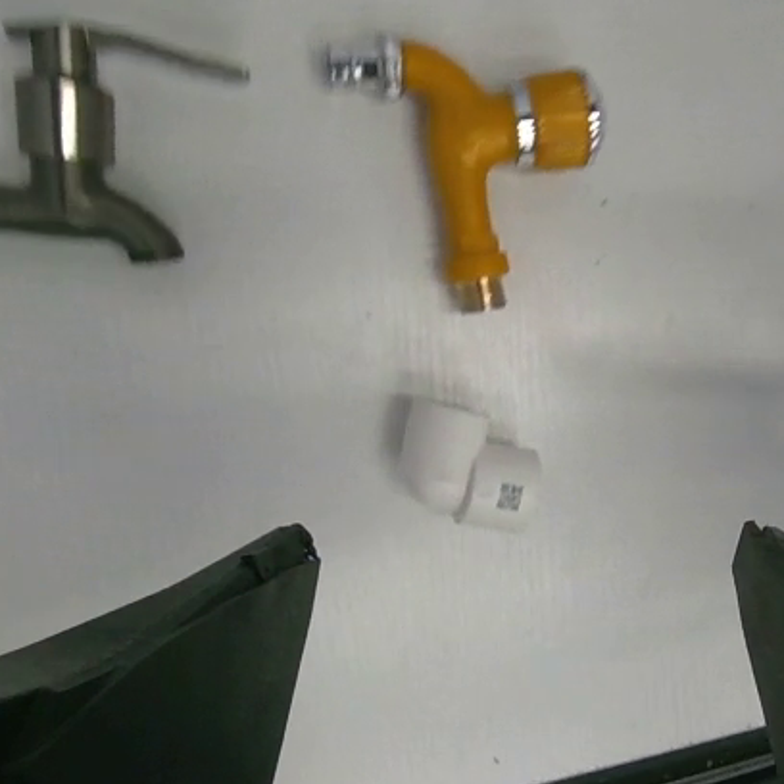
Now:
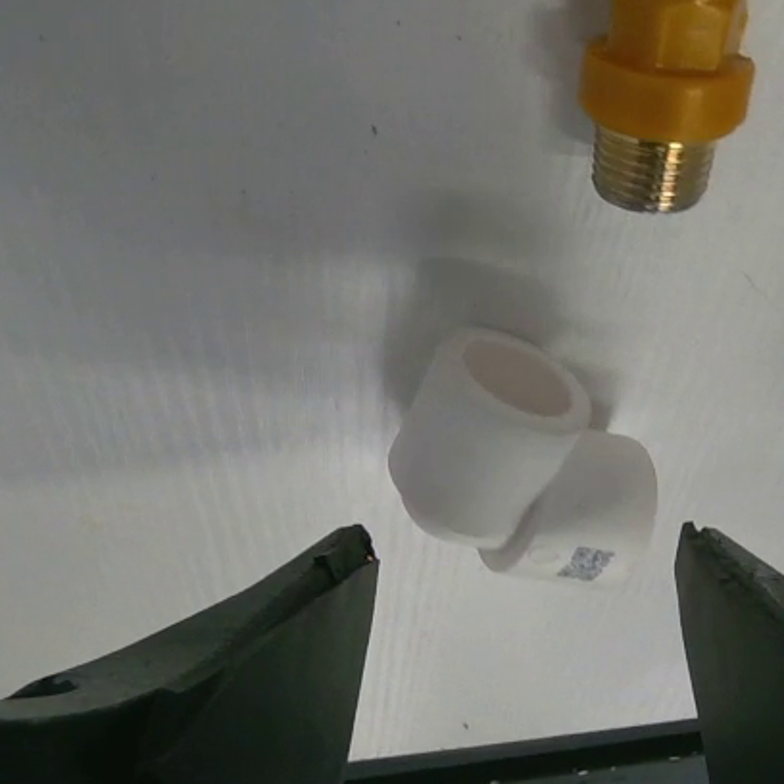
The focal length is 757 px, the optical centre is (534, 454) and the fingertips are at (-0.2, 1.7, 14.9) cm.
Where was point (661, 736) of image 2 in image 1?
[693, 770]
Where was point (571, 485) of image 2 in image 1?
[491, 452]
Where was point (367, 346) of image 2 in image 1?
[369, 443]
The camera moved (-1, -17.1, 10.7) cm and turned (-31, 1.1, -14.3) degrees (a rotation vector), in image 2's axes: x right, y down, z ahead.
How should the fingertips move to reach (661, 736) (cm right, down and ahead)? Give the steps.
Match in image 1: (693, 770)
Lens distortion: small
Without the rotation = (693, 770) rotated by (31, -1.1, 14.3) degrees = (639, 372)
Parallax in y = 372 - 736 = -364 px
Pixels from centre = 372 - 454 = -82 px
Depth = (focal length * move down - pixels from centre * move ahead) / parallax = (757 * (-17.1) - (-82) * 10.7) / (-364) = (-12944.7 - (-877.4)) / (-364) = -12067.3 / (-364) = 33.2 cm
Right of the camera = (x - centre x) * depth / focal length = (661 - 534) * 33.2 / 757 = 5.6 cm
Down from the camera = (y - centre y) * depth / focal length = (736 - 454) * 33.2 / 757 = 12.4 cm
Offset = (right, down, depth) - fingertips = (5.6, 12.4, 33.2) - (-0.2, 1.7, 14.9) = (5.8, 10.7, 18.3) cm
Between the fingers? no
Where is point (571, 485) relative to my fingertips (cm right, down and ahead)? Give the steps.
Match in image 1: (491, 452)
Lens distortion: small
Without the rotation = (491, 452) rotated by (31, -1.1, 14.3) degrees = (528, -15)
Parallax in y = -15 - 485 = -500 px
Pixels from centre = -15 - 454 = -469 px
Depth = (focal length * move down - pixels from centre * move ahead) / parallax = (757 * (-17.1) - (-469) * 10.7) / (-500) = (-12944.7 - (-5018.3)) / (-500) = -7926.4 / (-500) = 15.9 cm
Right of the camera = (x - centre x) * depth / focal length = (571 - 534) * 15.9 / 757 = 0.8 cm
Down from the camera = (y - centre y) * depth / focal length = (485 - 454) * 15.9 / 757 = 0.7 cm
Offset = (right, down, depth) - fingertips = (0.8, 0.7, 15.9) - (-0.2, 1.7, 14.9) = (1.0, -1.0, 1.0) cm
Between the fingers? maybe
